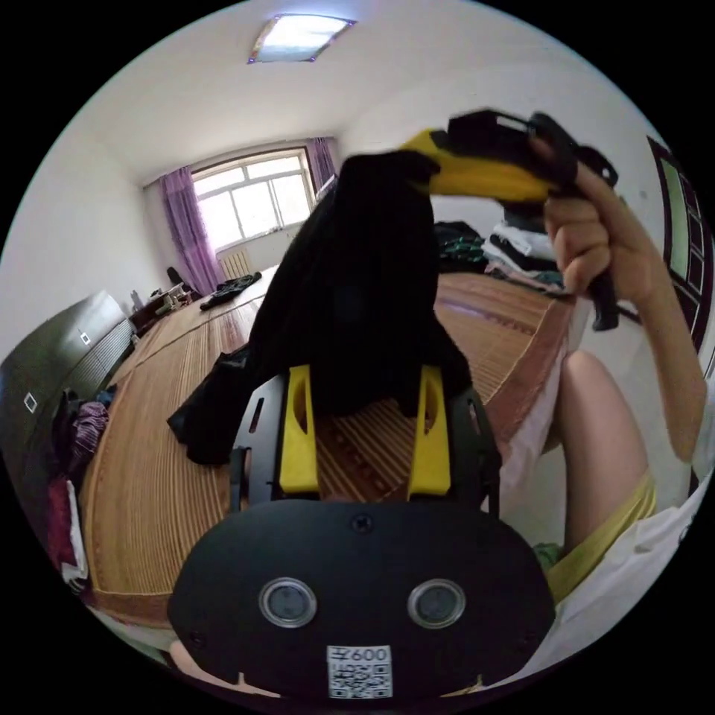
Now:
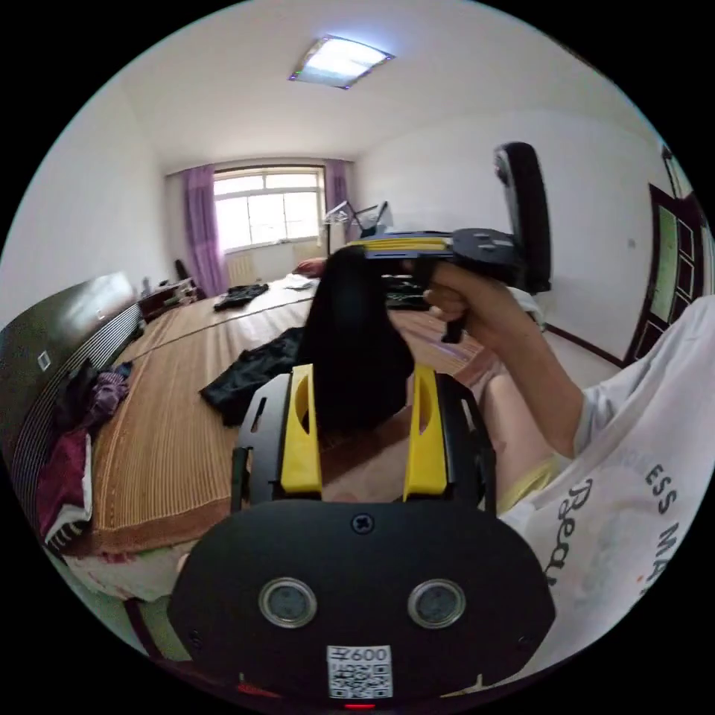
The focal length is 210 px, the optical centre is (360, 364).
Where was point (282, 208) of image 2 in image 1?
[269, 196]
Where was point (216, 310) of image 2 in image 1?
[202, 310]
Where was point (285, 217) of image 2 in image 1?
[274, 205]
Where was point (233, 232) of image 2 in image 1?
[222, 229]
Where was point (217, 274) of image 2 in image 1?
[212, 274]
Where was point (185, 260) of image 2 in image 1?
[176, 266]
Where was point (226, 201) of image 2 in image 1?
[209, 199]
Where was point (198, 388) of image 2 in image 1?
[169, 413]
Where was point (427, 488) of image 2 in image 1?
on the gripper
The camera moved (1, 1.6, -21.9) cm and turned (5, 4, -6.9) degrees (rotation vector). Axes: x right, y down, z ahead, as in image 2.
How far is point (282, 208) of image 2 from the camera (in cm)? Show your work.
In image 1: (269, 196)
Lens distortion: too large to triangulate
Depth: about 358.5 cm
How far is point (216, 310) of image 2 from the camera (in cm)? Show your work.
In image 1: (202, 310)
Lens distortion: too large to triangulate
Depth: about 122.8 cm
